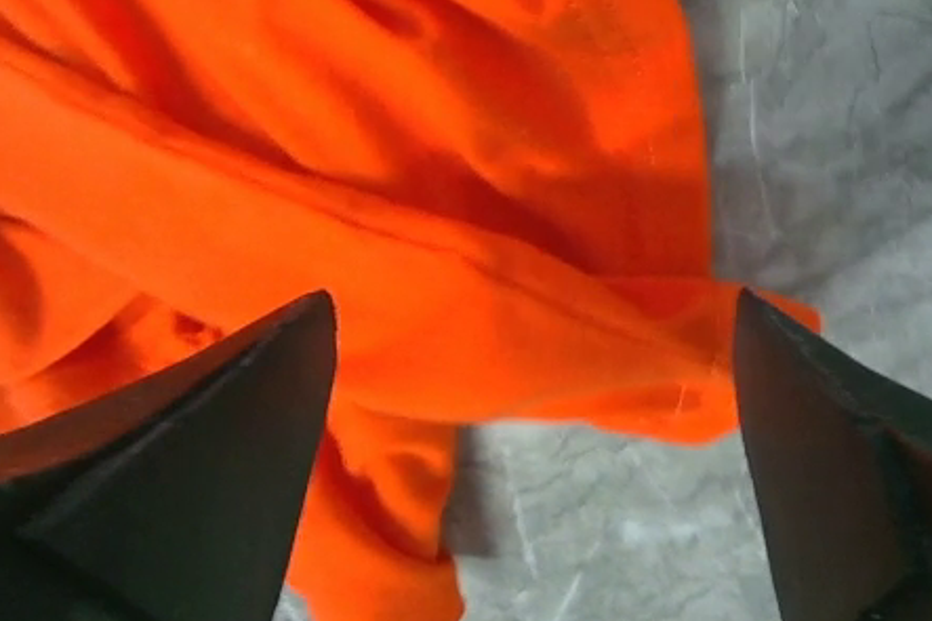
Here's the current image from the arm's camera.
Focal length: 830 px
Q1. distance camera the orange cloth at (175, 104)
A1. approx. 196mm

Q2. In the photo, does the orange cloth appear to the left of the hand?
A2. yep

